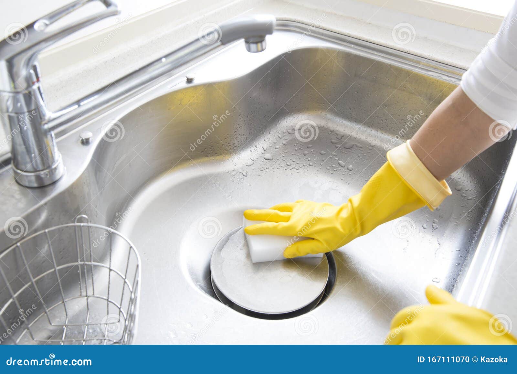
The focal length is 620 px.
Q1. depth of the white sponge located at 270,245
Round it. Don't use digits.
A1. thirty-four inches

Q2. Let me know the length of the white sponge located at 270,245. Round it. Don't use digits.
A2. four inches

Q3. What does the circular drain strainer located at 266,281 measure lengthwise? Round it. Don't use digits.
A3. six inches

